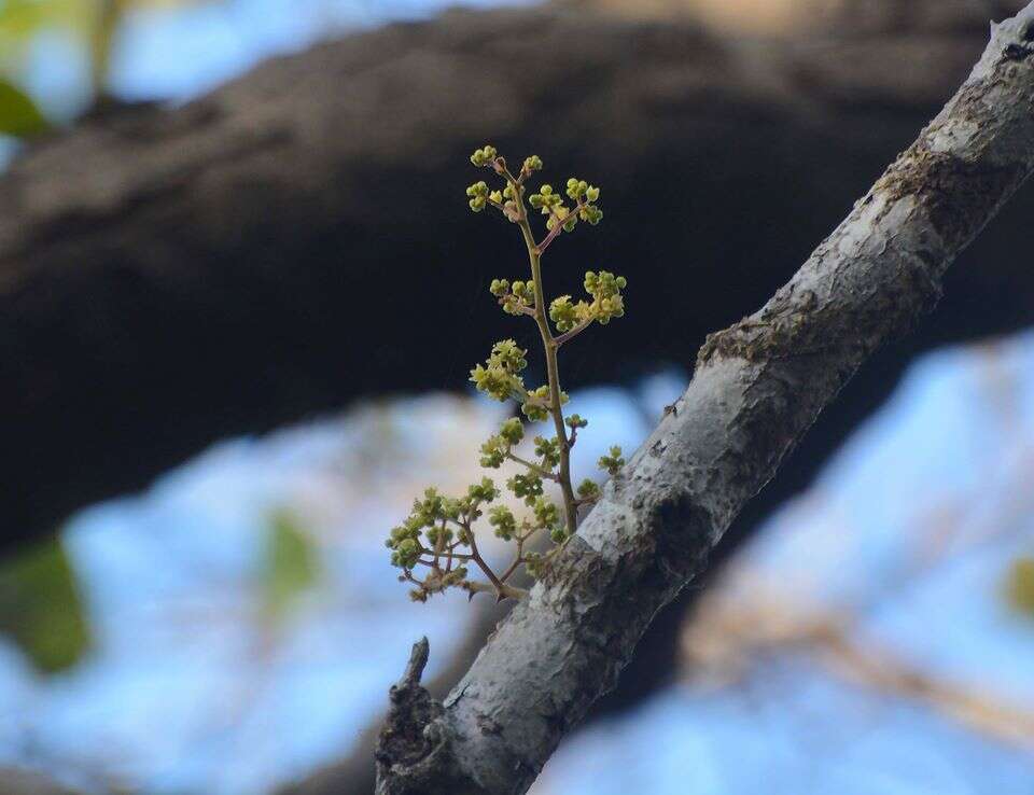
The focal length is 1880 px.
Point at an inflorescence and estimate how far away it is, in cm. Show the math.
Position in the image: (502, 381)
Edge pixels: (476, 591), (573, 178)
Apparent size = sqrt((573 - 476)^2 + (591 - 178)^2) = 424 px
True size: about 7.8 cm
Distance from the camera = focal length * true size / apparent size = 1880 * 7.8 / 424 = 34.6 cm
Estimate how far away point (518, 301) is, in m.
0.348
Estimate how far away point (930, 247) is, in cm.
34.6
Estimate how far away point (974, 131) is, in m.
0.354
